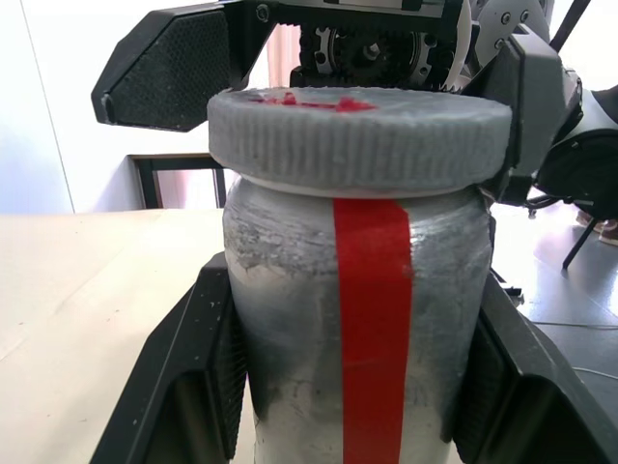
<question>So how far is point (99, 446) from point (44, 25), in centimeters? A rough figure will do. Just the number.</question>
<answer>114</answer>
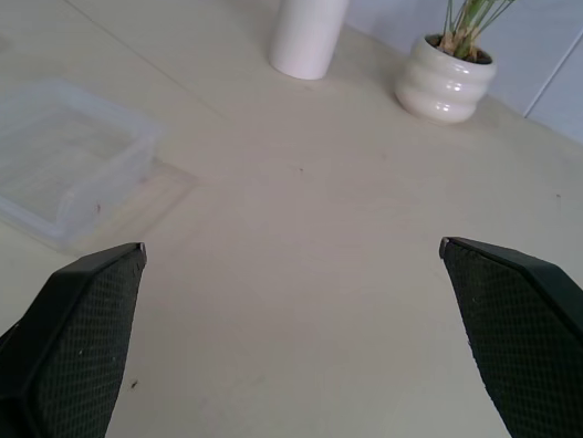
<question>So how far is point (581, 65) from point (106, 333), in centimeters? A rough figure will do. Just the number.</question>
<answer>72</answer>
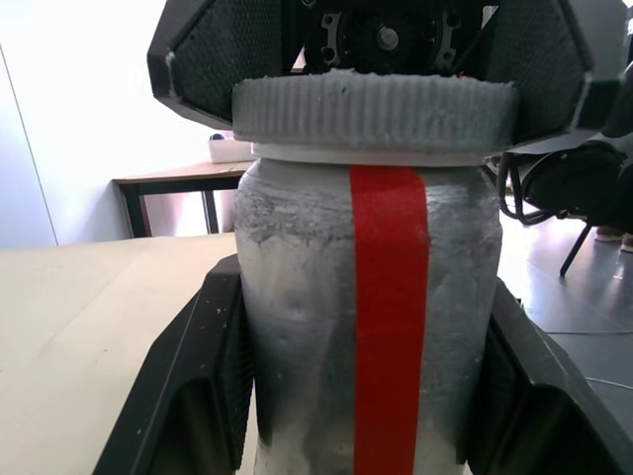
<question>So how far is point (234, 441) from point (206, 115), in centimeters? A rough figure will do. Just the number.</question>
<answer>6</answer>
